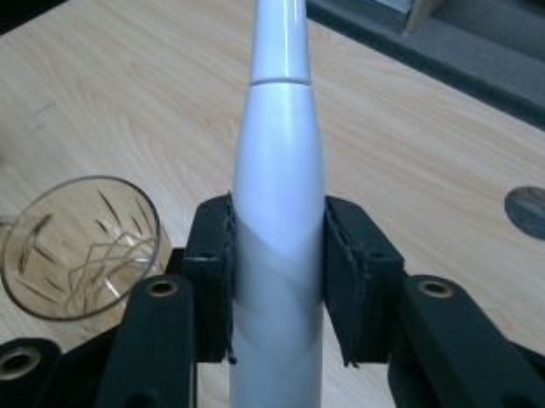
Which one is more distant from the lens: the surface at (x=410, y=253) or the surface at (x=479, y=144)? Answer: surface at (x=479, y=144)
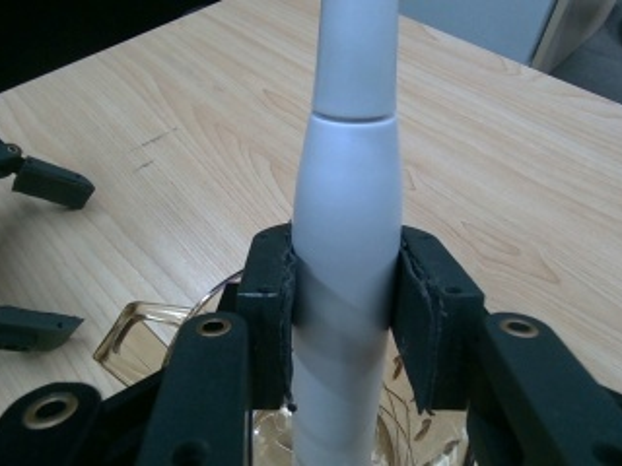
Which one is more distant from the lens: the surface at (x=486, y=125) or the surface at (x=483, y=397)? Answer: surface at (x=486, y=125)
